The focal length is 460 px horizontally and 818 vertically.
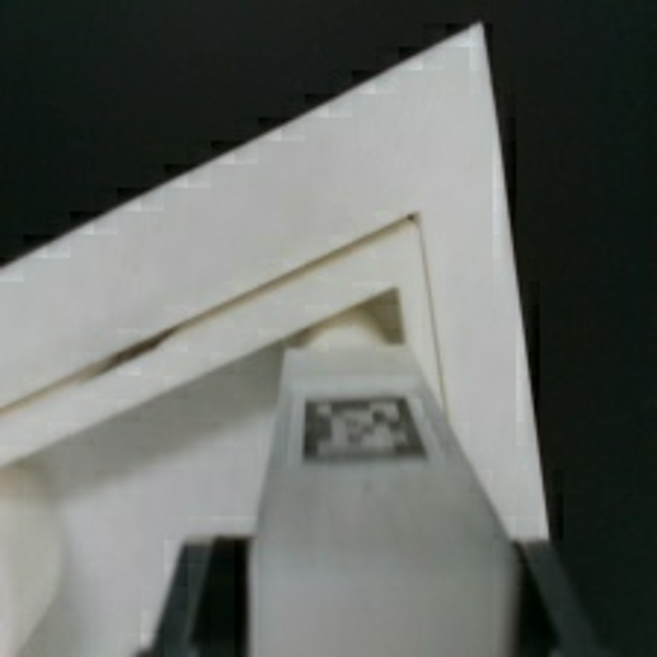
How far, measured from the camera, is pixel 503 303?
0.11m

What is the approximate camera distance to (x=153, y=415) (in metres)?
0.15

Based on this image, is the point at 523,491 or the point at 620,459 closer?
the point at 523,491

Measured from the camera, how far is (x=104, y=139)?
5.73 inches

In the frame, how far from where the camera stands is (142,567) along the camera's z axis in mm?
155

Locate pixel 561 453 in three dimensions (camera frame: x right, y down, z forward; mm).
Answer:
(70, 23, 144)

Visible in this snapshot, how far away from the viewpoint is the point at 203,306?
0.390ft

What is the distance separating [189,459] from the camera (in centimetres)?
15.1

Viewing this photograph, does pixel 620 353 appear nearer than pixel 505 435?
No

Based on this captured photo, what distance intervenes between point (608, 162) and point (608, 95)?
0.036 feet

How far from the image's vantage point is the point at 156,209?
0.12 metres

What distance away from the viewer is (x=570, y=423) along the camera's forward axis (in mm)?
143

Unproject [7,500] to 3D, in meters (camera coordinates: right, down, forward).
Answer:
(-0.098, 0.030, 0.139)

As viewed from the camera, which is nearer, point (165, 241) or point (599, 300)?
point (165, 241)

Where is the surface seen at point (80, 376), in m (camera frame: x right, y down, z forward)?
(-0.067, 0.008, 0.123)

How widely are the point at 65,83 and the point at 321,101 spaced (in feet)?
0.26

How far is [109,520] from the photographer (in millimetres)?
154

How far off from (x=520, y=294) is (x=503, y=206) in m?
0.03

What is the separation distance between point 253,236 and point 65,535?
0.10 metres

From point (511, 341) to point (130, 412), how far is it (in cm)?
11.6
